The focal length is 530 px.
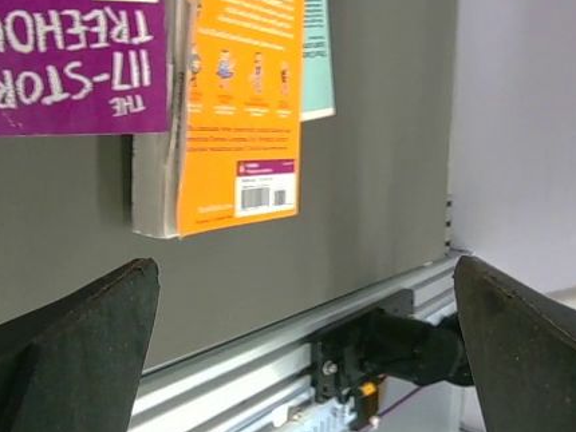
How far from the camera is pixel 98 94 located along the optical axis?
0.782 ft

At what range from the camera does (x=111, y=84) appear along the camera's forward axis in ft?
0.798

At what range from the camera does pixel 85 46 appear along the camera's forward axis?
0.230 metres

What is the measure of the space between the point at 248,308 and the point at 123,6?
0.243 metres

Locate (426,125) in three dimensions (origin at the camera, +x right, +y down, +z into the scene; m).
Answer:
(0.171, -0.113, 0.640)

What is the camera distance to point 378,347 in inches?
20.31

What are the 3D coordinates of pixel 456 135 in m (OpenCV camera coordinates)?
(0.256, -0.122, 0.786)

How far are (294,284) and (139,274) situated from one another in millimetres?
326

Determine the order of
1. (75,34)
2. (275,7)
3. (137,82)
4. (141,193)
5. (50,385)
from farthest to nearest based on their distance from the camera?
(275,7), (141,193), (137,82), (75,34), (50,385)

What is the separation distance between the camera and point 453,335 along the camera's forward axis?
18.28 inches

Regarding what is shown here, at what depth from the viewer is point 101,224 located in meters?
0.301

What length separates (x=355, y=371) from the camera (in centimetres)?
52.0

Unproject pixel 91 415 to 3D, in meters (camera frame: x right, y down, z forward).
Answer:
(-0.040, 0.040, 0.107)

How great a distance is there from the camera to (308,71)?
1.277 ft

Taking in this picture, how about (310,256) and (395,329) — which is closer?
(310,256)

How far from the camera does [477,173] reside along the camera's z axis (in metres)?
0.776

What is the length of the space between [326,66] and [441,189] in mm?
348

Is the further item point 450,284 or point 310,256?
point 450,284

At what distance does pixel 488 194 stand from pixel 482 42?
0.733ft

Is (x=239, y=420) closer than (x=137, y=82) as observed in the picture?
No

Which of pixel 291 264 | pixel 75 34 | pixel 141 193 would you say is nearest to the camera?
pixel 75 34

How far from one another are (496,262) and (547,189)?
0.435ft

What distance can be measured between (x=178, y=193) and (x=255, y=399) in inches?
8.41
